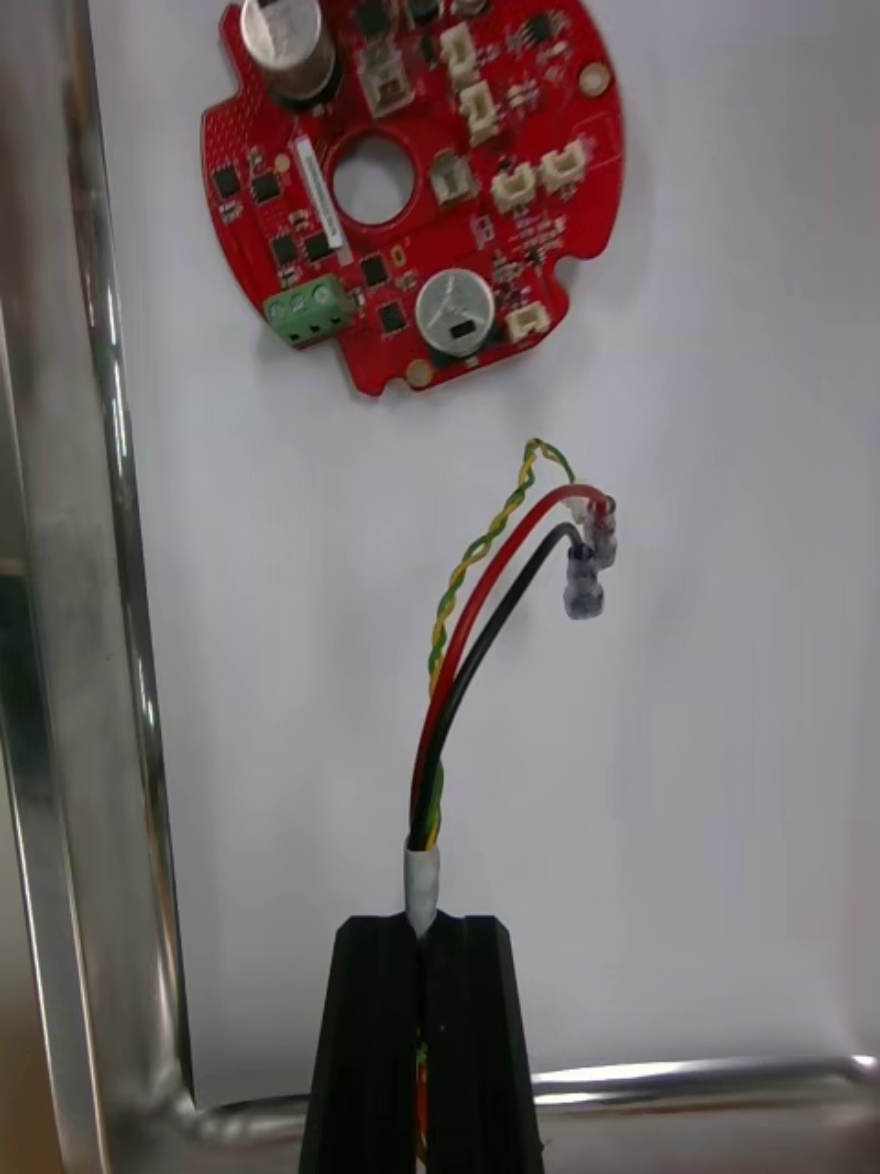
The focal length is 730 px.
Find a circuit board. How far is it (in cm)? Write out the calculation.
Location: (512, 140)
Edges: (208, 198), (618, 198)
Span in pixels = 618 - 208 = 410 px
Physical span ~ 9.0 cm
Depth = focal length * physical span / span in pixels = 730 * 9.0 / 410 = 16.0 cm
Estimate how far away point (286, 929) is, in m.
0.195
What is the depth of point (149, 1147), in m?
0.183
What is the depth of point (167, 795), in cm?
18.5
